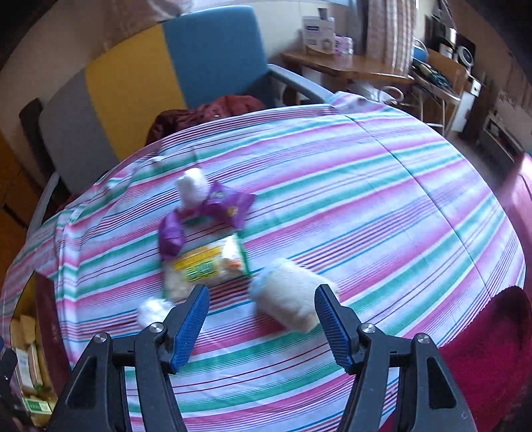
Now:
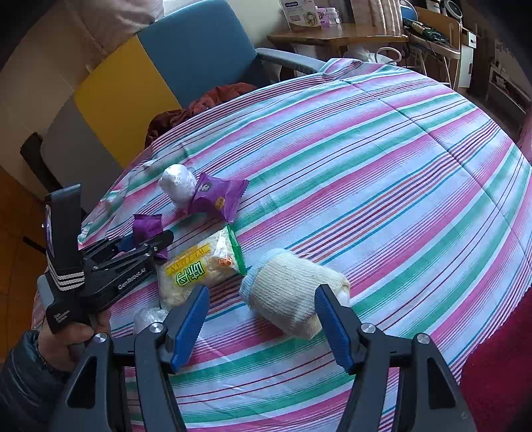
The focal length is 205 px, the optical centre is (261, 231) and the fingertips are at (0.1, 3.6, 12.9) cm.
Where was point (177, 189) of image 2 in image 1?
[194, 192]
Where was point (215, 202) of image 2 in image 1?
[227, 210]
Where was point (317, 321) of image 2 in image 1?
[316, 319]
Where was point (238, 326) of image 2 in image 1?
[240, 321]
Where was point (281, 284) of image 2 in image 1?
[288, 286]
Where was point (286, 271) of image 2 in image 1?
[293, 276]
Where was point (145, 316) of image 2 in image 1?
[148, 305]
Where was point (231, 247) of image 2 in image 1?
[240, 251]
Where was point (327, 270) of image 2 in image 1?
[323, 279]
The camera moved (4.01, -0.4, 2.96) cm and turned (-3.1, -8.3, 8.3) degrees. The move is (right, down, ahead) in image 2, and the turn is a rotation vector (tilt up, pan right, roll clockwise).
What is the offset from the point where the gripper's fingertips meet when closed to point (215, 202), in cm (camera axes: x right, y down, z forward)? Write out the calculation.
Match in image 1: (227, 210)
Lens distortion: small
Corrected for the turn = (227, 210) rotated by (3.1, 8.3, -8.3) degrees = (253, 202)
Parallax in x = 253 - 215 = 38 px
Pixels from centre = 253 - 261 = -8 px
Depth = (focal length * move right - pixels from centre * move ahead) / parallax = (205 * 4.01 - (-8) * 2.96) / 38 = (822.05 - (-23.68)) / 38 = 845.73 / 38 = 22.3 cm
Right of the camera: about -5.1 cm
Down from the camera: about -3.3 cm
Offset = (right, down, depth) - fingertips = (-5.1, -3.3, 22.3) - (0.1, 3.6, 12.9) = (-5.2, -6.9, 9.4) cm
Between the fingers? no
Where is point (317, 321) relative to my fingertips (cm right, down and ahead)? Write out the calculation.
Match in image 1: (316, 319)
Lens distortion: small
Corrected for the turn = (316, 319) rotated by (3.1, 8.3, -8.3) degrees = (360, 299)
Parallax in x = 360 - 317 = 43 px
Pixels from centre = 360 - 261 = 99 px
Depth = (focal length * move right - pixels from centre * move ahead) / parallax = (205 * 4.01 - 99 * 2.96) / 43 = (822.05 - 293.04) / 43 = 529.01 / 43 = 12.3 cm
Right of the camera: about 3.7 cm
Down from the camera: about 6.0 cm
Offset = (right, down, depth) - fingertips = (3.7, 6.0, 12.3) - (0.1, 3.6, 12.9) = (3.6, 2.4, -0.6) cm
Between the fingers? no
